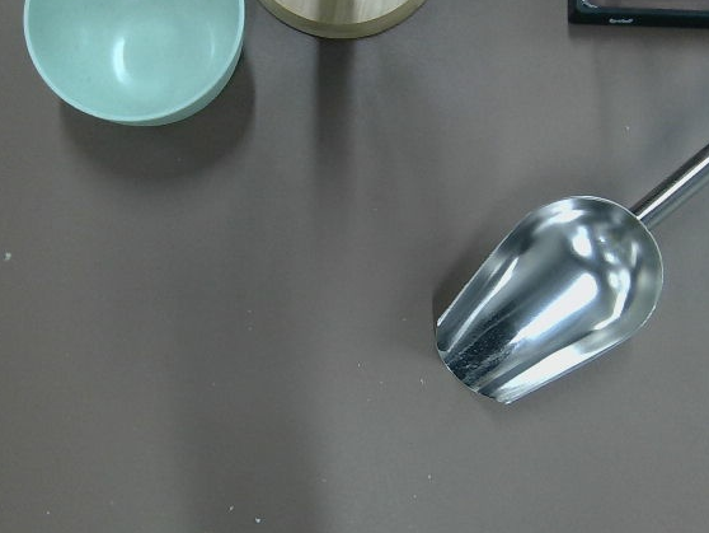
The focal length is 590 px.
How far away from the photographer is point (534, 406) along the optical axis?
394 millimetres

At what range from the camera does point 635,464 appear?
15.37 inches

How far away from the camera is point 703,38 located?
415mm

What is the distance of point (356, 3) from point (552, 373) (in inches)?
11.05

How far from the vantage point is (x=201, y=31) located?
40.4 cm

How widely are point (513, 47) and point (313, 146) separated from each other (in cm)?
15.8

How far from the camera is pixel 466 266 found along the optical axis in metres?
0.402

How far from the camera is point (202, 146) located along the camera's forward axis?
41.1 cm

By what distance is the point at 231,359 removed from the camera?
1.307 feet

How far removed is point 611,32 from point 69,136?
1.271 feet

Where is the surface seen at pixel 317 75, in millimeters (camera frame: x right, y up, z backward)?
(-26, 134, -415)

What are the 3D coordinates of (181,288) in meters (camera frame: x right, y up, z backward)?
(-0.119, -0.015, -0.403)

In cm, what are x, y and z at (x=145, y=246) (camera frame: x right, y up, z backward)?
(-14.4, 1.4, -40.5)

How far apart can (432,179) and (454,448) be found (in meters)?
0.183

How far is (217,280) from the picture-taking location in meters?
0.403

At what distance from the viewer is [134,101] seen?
15.75 inches

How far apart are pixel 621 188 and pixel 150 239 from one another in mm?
327

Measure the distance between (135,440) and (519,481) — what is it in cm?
25.9
